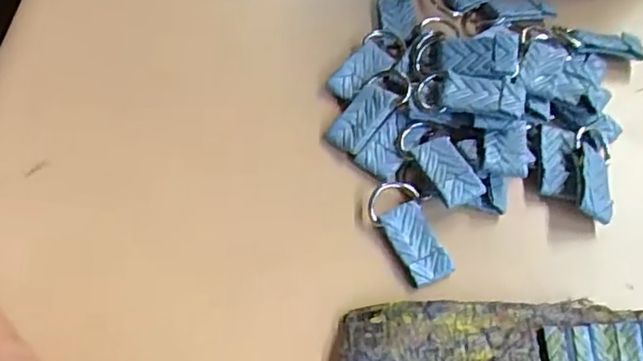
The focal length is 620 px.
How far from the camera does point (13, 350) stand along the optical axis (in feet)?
0.701

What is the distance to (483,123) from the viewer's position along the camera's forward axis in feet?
0.938

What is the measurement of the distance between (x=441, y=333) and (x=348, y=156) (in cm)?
9.6

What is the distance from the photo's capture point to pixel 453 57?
303 millimetres

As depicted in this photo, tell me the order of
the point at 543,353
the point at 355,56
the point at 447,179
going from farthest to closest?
the point at 355,56 → the point at 447,179 → the point at 543,353

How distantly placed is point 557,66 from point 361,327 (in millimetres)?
170

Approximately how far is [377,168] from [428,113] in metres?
0.036

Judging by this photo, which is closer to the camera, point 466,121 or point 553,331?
point 553,331

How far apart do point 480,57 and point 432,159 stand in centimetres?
5.7

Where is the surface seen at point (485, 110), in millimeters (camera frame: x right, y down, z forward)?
(75, -32, 285)

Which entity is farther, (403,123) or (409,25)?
(409,25)

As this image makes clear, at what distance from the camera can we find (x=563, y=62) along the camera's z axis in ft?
1.041

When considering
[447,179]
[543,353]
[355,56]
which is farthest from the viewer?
[355,56]

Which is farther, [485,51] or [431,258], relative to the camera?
[485,51]

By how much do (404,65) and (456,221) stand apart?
8.8cm

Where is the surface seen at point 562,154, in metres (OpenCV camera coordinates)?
(0.115, -0.012, 0.294)

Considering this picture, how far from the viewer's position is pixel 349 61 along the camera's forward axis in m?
0.320

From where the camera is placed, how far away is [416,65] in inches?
12.38

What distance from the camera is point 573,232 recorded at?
284 mm

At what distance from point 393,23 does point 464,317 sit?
16.7cm

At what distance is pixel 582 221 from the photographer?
11.20 inches

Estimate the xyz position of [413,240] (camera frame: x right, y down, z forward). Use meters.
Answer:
(0.041, 0.027, 0.272)

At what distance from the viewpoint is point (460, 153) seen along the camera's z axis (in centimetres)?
28.5
